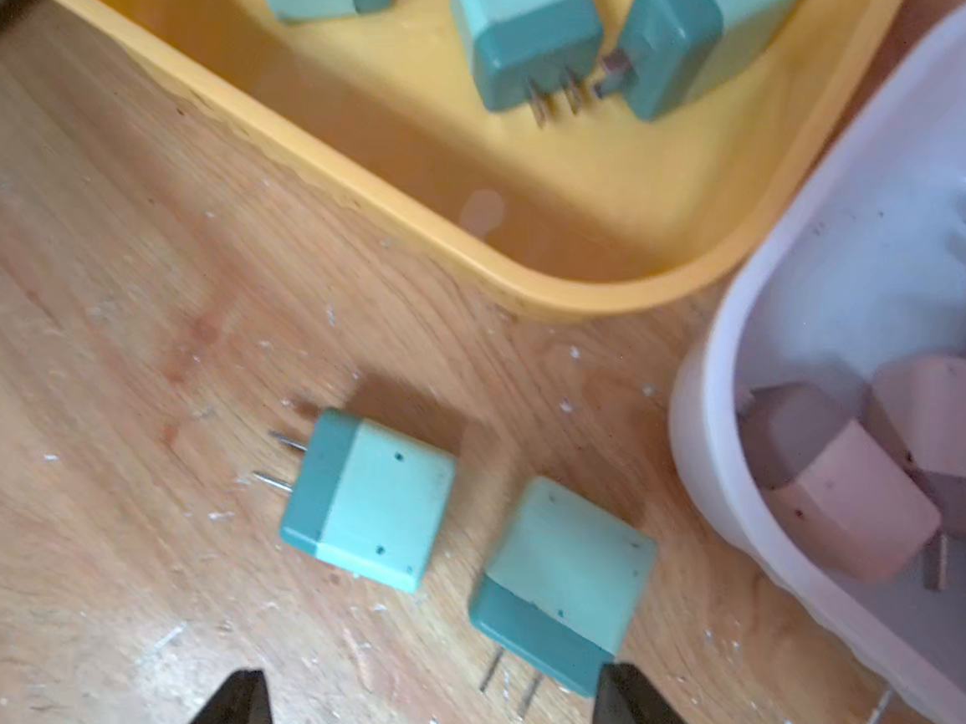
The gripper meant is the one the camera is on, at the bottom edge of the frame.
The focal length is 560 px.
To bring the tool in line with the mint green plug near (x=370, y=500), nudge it left.
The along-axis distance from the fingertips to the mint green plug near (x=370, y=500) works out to 7.1 centimeters.
